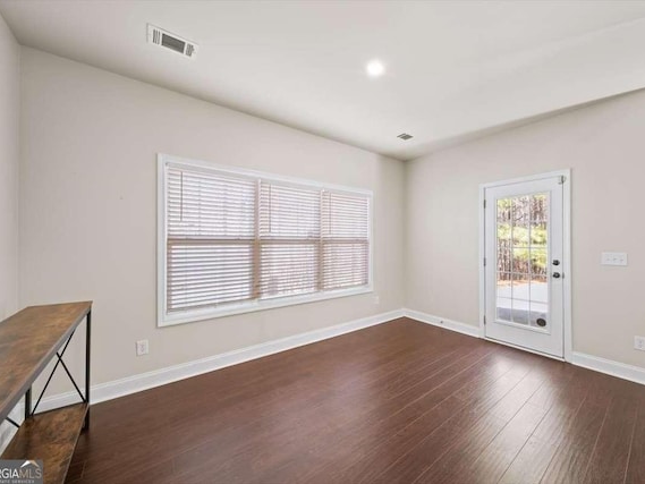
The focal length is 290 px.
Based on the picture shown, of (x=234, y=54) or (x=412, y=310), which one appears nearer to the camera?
(x=234, y=54)

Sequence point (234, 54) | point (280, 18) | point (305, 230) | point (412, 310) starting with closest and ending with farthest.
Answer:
point (280, 18) → point (234, 54) → point (305, 230) → point (412, 310)

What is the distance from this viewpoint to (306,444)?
1942mm

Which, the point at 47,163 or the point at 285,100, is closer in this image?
the point at 47,163

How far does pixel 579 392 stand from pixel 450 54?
10.2 ft

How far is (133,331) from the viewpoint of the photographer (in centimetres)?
264

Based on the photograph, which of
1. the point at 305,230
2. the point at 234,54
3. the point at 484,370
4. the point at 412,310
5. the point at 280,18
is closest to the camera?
the point at 280,18

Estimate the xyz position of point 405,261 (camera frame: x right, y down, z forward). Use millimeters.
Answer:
(1492, 343, 5089)

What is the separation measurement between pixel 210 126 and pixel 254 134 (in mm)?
493

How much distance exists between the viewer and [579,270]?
3.03 m

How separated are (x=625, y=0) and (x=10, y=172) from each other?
13.7 feet

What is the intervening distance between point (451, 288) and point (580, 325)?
157 centimetres

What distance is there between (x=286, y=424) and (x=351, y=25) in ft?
9.43

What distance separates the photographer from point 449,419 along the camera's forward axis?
84.8 inches

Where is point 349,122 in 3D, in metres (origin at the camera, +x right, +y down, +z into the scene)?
(0.34, -1.46, 3.51)

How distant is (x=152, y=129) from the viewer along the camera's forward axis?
2738mm

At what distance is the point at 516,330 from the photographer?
356 cm

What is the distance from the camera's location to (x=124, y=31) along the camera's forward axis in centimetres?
206

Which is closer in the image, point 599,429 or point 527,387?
point 599,429

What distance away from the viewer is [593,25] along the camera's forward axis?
6.11ft

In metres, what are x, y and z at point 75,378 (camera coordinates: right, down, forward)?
(-2.00, 1.10, 2.41)

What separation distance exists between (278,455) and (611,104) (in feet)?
14.3

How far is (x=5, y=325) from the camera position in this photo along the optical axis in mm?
1661
